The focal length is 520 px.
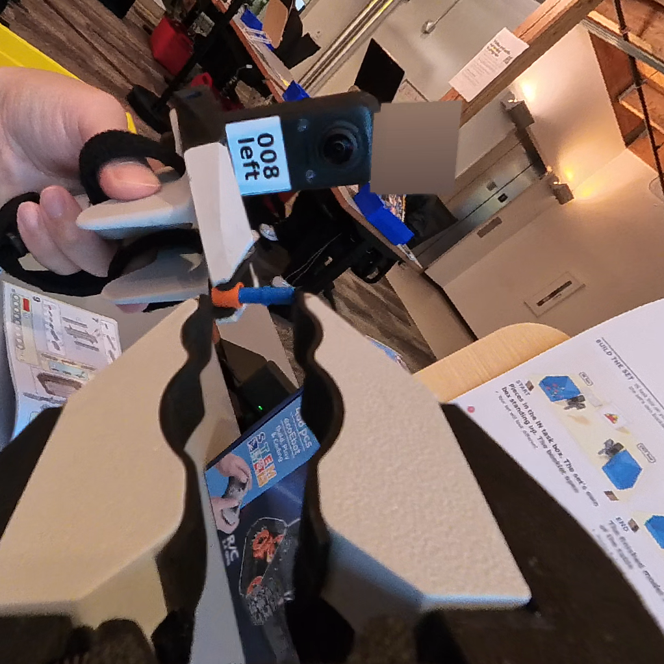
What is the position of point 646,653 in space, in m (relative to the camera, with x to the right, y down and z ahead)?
(0.034, 0.036, 0.063)

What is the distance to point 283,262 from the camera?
3.455 metres

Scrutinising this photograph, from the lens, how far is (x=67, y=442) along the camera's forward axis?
0.265 feet

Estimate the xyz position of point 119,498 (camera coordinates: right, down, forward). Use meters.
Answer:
(-0.032, 0.025, 0.072)

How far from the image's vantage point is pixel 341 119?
267 millimetres

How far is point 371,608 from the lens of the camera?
0.227 feet

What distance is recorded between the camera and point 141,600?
65 millimetres

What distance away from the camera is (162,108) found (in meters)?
3.261

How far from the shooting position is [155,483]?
7.6 centimetres

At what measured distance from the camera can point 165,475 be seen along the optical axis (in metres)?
0.077

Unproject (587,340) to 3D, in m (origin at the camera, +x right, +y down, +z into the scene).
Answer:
(0.224, 0.009, 0.510)

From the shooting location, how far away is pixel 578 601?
0.220 feet
